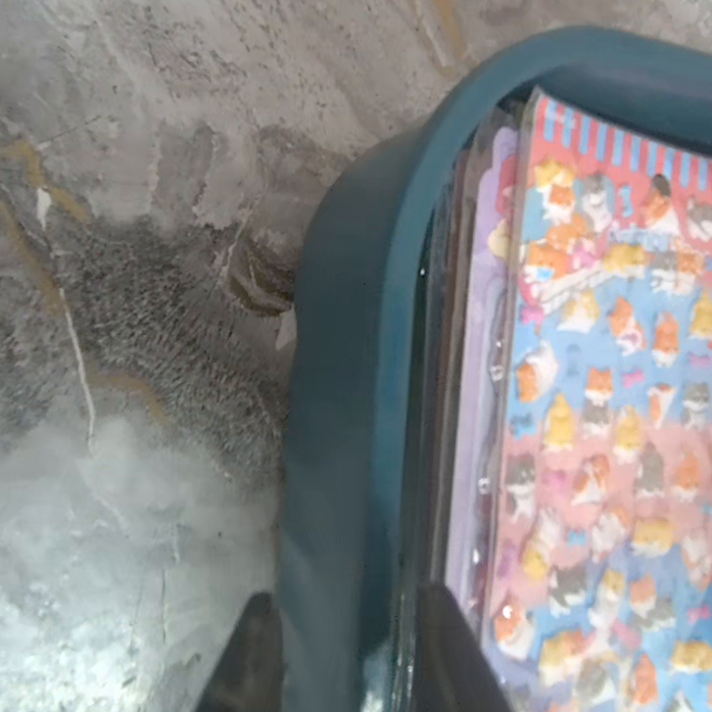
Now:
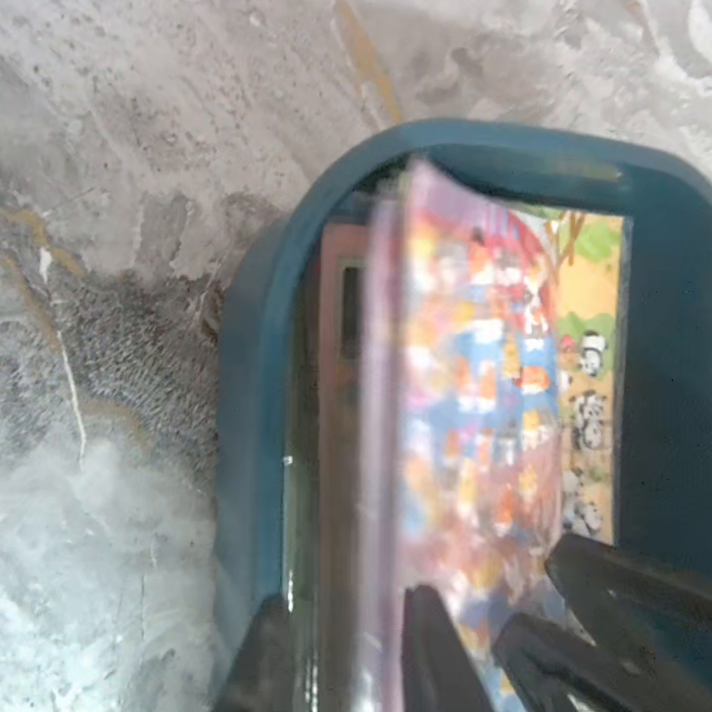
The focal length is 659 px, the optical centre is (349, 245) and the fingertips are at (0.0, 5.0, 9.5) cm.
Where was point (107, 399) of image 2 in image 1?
[119, 368]
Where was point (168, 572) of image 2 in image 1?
[193, 567]
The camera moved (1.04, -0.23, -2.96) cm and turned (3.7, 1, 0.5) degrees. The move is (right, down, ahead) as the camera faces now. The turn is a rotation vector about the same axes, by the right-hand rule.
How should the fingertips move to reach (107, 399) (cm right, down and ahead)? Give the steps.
In image 1: (119, 368)
Lens distortion: small, but non-square pixels can throw off triangulation
Depth: about 17.0 cm
Right of the camera: about -6.2 cm
Down from the camera: about 3.7 cm
From the fingertips = (right, down, depth) - fingertips = (-6.2, 3.7, 17.0) - (0.0, 5.0, 9.5) = (-6.2, -1.3, 7.5) cm
If I closed now, would that point be between the fingertips? no
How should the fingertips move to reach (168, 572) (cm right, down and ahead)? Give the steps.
In image 1: (193, 567)
Lens distortion: small
Without the rotation = (193, 567) rotated by (-3.7, -1, -0.5) degrees = (178, 625)
Disparity in y = 625 - 572 = 53 px
Pixels from centre = 625 - 245 = 380 px
Depth = (focal length * move down - pixels from centre * move ahead) / disparity = (659 * (-0.23) - 380 * (-2.96)) / 53 = (-151.57 - (-1124.8)) / 53 = 973.23 / 53 = 18.4 cm
Right of the camera: about -5.0 cm
Down from the camera: about 8.5 cm
From the fingertips = (right, down, depth) - fingertips = (-5.0, 8.5, 18.4) - (0.0, 5.0, 9.5) = (-5.0, 3.5, 8.9) cm
If I closed now, would that point be between the fingertips? no
